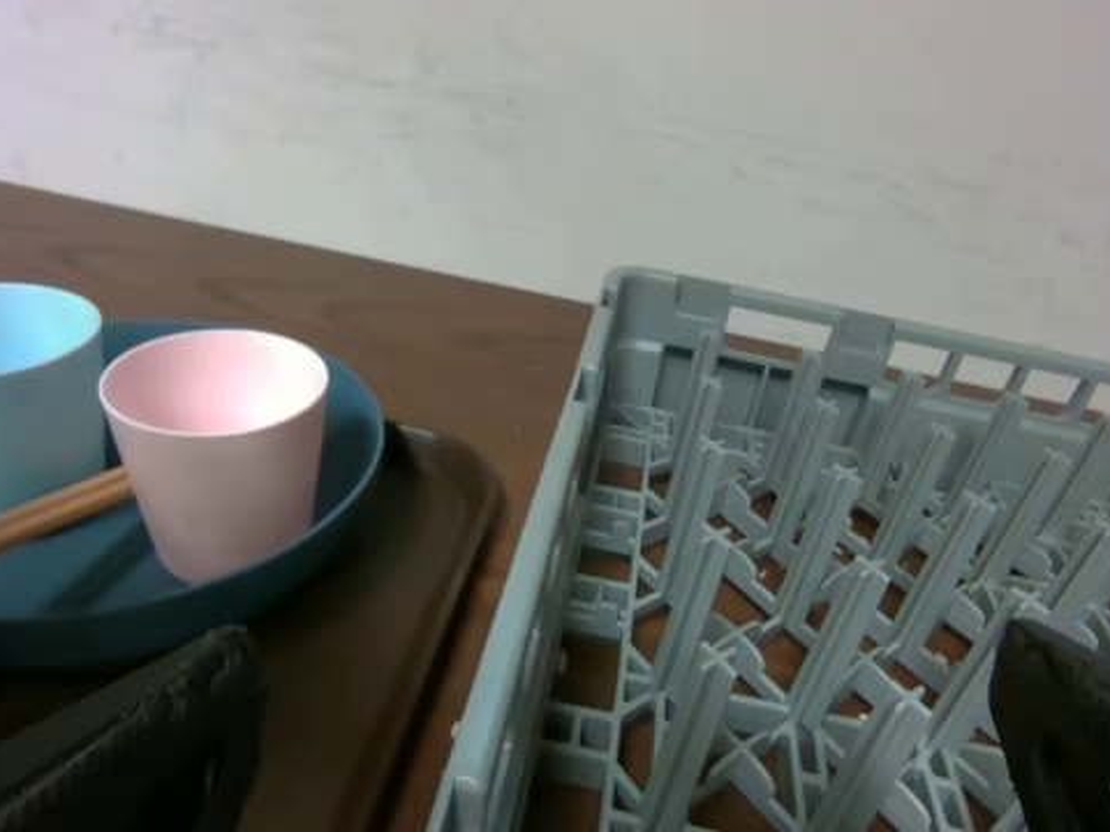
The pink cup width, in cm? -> I'd put it at 6.8 centimeters.
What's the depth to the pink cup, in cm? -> Maybe 30.3 centimeters.
